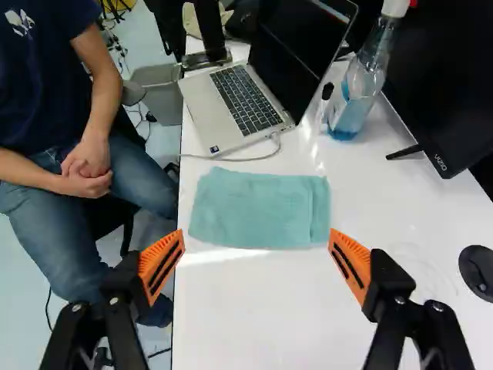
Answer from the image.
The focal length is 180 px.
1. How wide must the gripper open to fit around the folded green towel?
Approx. 13.8 cm
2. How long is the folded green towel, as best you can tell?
Approx. 23.9 cm
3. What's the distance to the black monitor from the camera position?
Approx. 26.2 cm
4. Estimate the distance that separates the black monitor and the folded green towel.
Approx. 35.6 cm
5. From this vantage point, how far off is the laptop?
Approx. 47.2 cm
